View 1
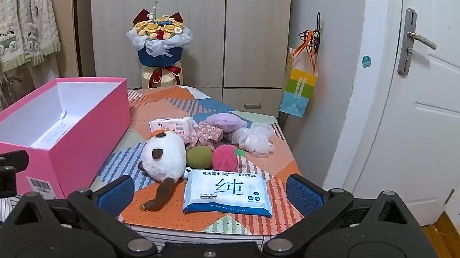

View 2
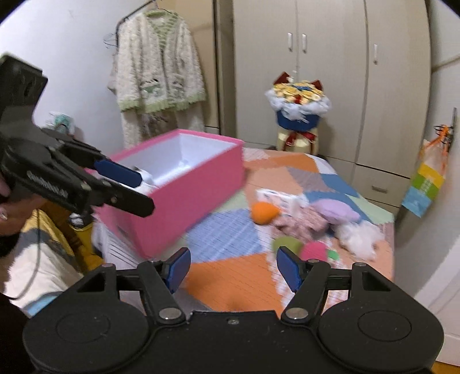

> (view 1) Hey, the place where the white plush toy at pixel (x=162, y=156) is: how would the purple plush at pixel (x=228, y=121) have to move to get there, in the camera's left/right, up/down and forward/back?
left: 10 centimetres; down: 5 centimetres; back: 9 centimetres
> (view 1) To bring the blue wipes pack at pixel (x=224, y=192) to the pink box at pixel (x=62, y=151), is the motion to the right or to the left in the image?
left
